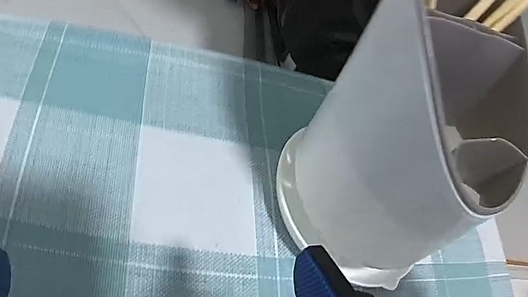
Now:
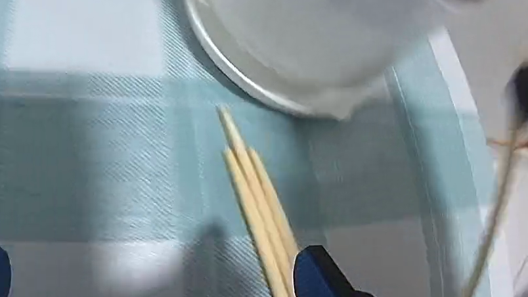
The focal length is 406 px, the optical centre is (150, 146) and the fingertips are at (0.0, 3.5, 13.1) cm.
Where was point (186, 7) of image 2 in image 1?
[276, 190]
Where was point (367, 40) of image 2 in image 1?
[419, 241]
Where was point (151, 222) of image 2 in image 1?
out of view
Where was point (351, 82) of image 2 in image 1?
[401, 265]
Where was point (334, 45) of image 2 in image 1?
[392, 245]
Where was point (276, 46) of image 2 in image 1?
[346, 241]
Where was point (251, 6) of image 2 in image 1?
[337, 209]
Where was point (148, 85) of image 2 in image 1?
[245, 263]
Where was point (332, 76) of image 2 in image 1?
[387, 262]
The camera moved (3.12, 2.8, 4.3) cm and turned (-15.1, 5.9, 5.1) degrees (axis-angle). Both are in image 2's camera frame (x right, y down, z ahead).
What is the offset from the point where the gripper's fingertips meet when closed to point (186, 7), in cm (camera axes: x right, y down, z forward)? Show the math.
Match in image 1: (276, 190)
Lens distortion: too large to triangulate
Estimated depth ≈ 17.9 cm
Right of the camera ≈ 1.7 cm
Down from the camera ≈ -6.4 cm
From the fingertips = (right, down, depth) - fingertips = (1.7, -6.4, 17.9) - (0.0, 3.5, 13.1) = (1.7, -9.9, 4.8) cm
Would closing now pinch that exact spot? no
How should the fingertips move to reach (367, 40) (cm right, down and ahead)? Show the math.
Match in image 1: (419, 241)
Lens distortion: too large to triangulate
Estimated depth ≈ 12.2 cm
Right of the camera ≈ 7.5 cm
Down from the camera ≈ -3.7 cm
From the fingertips = (right, down, depth) - fingertips = (7.5, -3.7, 12.2) - (0.0, 3.5, 13.1) = (7.5, -7.2, -0.9) cm
Would closing now pinch that exact spot? no
